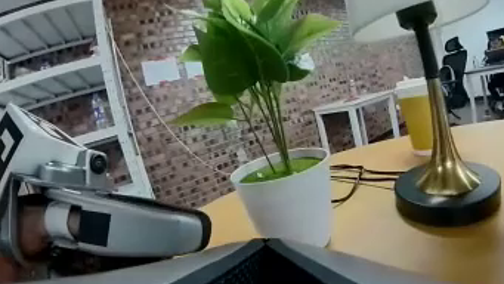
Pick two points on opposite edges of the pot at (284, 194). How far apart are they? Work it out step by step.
True size ≈ 8.5 cm
Edge pixels: (241, 200), (329, 196)
Size in the image = √((329 − 241)² + (200 − 196)²) = 88 px
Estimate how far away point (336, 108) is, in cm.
230.8
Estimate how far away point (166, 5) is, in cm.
189.0
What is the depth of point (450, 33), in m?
3.658
